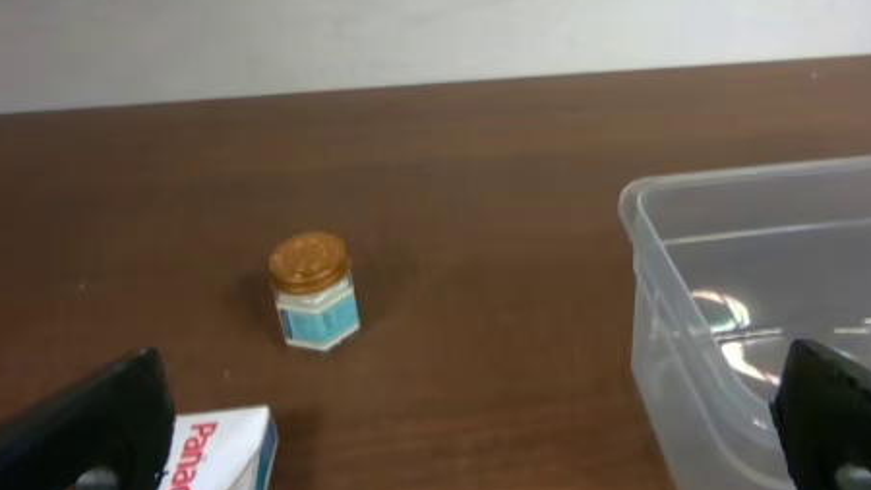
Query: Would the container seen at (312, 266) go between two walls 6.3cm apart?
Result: yes
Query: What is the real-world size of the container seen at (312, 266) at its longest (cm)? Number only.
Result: 6.0
